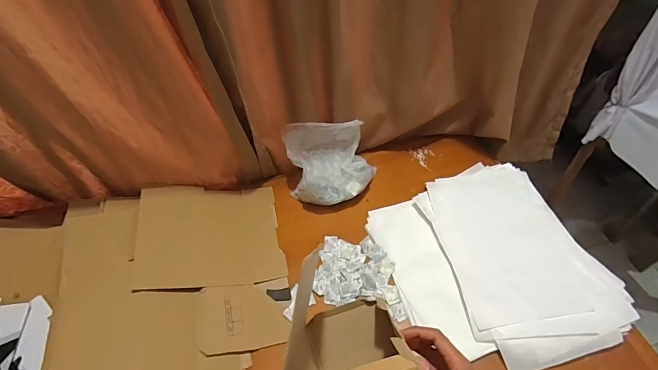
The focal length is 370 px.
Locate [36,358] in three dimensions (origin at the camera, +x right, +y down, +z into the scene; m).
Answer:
(-0.513, 0.304, 0.643)

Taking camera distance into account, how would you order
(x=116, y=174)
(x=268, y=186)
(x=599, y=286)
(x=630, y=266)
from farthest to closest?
1. (x=630, y=266)
2. (x=268, y=186)
3. (x=116, y=174)
4. (x=599, y=286)

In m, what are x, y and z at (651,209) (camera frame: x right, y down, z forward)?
(1.245, 0.093, 1.415)

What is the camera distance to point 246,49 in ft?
2.323

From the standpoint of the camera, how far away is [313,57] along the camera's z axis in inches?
29.27

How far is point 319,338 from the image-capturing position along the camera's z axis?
604 millimetres

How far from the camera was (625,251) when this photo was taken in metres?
1.584

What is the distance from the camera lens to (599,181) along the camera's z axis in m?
1.806

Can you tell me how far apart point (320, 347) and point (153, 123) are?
543mm

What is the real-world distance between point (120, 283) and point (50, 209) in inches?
22.51

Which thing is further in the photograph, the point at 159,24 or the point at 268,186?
the point at 268,186

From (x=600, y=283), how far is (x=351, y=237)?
504mm

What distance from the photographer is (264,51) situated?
2.439ft

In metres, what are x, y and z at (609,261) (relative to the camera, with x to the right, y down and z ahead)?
(1.204, 0.326, 1.573)

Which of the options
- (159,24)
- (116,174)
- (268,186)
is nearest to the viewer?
(159,24)

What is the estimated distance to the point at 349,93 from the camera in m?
0.871

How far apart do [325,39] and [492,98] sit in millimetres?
423

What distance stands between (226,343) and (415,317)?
0.375m

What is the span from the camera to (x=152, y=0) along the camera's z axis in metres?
0.583

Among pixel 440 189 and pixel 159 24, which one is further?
pixel 440 189

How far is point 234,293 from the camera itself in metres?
0.771

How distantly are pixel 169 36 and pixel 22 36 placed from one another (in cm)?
20.6

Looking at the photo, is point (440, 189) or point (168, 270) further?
point (440, 189)
